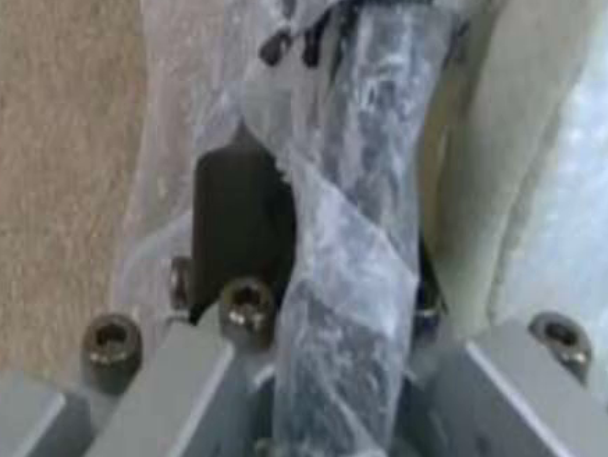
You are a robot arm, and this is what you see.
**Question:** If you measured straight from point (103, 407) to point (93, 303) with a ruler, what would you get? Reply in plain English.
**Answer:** Best guess: 9.3in.

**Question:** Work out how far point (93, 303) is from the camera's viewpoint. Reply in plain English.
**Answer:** It's 12.6in away.

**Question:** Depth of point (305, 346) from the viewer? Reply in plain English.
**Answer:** Its depth is about 4.0in.

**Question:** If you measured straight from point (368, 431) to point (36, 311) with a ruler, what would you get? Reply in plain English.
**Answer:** Around 9.9in, point to point.

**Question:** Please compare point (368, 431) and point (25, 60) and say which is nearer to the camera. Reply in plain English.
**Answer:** That's point (368, 431).

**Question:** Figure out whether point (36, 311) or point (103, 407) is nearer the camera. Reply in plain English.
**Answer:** I'd say point (103, 407).

